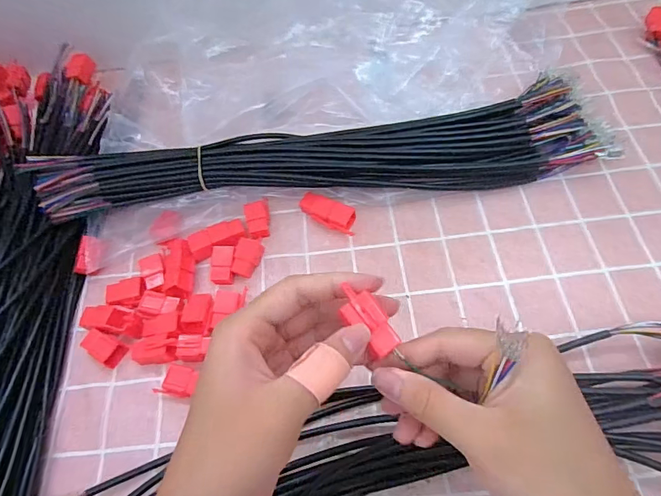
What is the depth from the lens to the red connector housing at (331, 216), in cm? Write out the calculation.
Edges: (299, 201), (354, 222)
Actual size parallel to the image plane ≈ 5.2 cm
Apparent size = √((354 − 299)² + (222 − 201)²) = 59 px
Focal length ≈ 440 px
Depth = focal length × actual size ÷ apparent size = 440 × 5.2 ÷ 59 = 38.8 cm
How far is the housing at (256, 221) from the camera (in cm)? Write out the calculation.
Edges: (255, 201), (261, 238)
Actual size parallel to the image plane ≈ 3.4 cm
Apparent size = √((261 − 255)² + (238 − 201)²) = 37 px
Depth = focal length × actual size ÷ apparent size = 440 × 3.4 ÷ 37 = 40.4 cm
